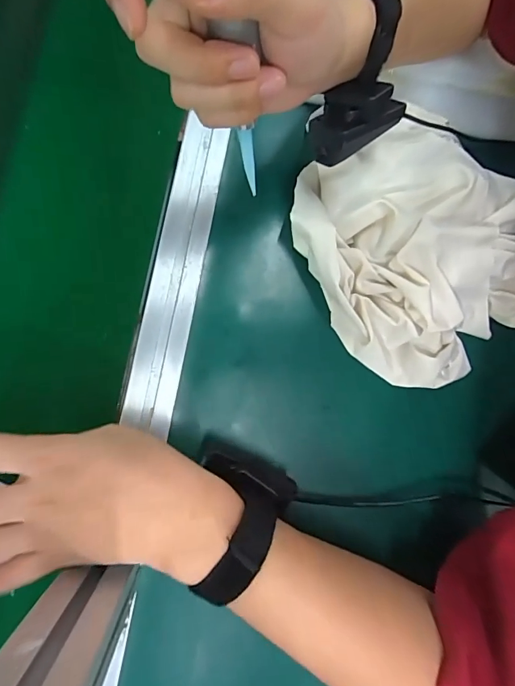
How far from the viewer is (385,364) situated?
12.91 inches

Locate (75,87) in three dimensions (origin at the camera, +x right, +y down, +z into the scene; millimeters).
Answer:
(-188, -265, 373)

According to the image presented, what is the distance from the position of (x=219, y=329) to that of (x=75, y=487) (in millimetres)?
236

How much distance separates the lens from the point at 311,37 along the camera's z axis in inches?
6.59

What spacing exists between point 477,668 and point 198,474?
0.599ft

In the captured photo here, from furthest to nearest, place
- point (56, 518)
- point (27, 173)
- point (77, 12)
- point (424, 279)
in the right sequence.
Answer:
point (27, 173), point (77, 12), point (424, 279), point (56, 518)

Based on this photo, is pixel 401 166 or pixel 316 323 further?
pixel 316 323

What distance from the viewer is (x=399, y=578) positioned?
29.8cm

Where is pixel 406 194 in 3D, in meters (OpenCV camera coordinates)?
(0.112, -0.117, 0.304)

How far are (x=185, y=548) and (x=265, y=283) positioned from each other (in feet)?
0.939

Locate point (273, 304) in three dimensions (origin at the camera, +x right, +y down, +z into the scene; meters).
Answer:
(0.016, -0.047, 0.440)

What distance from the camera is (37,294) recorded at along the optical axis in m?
0.471

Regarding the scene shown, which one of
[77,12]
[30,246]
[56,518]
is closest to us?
[56,518]

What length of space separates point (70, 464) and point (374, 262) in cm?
25.5

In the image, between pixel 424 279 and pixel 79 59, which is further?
pixel 79 59

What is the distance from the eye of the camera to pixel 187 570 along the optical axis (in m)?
0.222

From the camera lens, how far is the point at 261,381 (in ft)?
1.360

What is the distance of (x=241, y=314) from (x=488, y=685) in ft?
1.065

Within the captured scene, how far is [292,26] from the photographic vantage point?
0.517 feet

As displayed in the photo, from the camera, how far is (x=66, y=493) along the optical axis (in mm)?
216

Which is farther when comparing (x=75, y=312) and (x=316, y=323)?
(x=75, y=312)

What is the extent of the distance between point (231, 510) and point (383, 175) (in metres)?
0.270

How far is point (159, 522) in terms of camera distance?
0.219 metres
